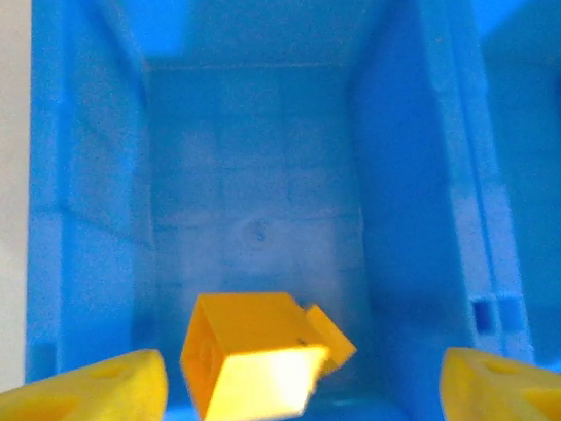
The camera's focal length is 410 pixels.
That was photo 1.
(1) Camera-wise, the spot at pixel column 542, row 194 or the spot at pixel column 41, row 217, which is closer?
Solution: The spot at pixel column 41, row 217
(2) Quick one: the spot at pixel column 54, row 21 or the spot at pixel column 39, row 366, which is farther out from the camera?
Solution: The spot at pixel column 54, row 21
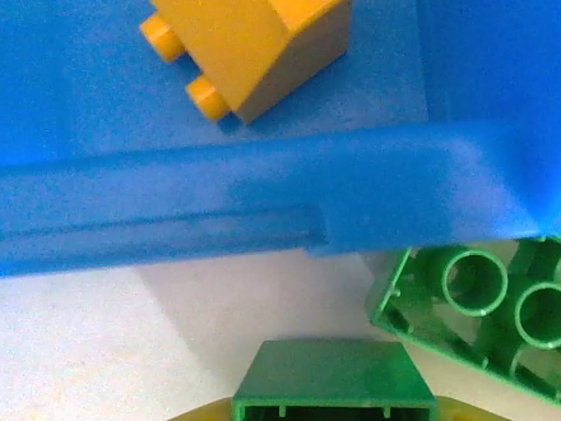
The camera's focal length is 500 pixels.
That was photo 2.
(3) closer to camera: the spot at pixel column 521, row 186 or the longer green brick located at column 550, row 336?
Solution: The spot at pixel column 521, row 186
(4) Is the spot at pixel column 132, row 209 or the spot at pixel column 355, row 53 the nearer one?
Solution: The spot at pixel column 132, row 209
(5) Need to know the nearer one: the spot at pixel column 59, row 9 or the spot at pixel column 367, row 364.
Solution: The spot at pixel column 367, row 364
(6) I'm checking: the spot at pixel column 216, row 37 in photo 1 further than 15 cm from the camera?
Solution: Yes
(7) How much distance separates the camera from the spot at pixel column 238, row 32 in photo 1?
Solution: About 22.1 cm
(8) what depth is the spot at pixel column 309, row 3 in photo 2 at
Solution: About 8.7 cm
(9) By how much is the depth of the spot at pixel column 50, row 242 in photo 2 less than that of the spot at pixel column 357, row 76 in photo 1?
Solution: 17.3 cm
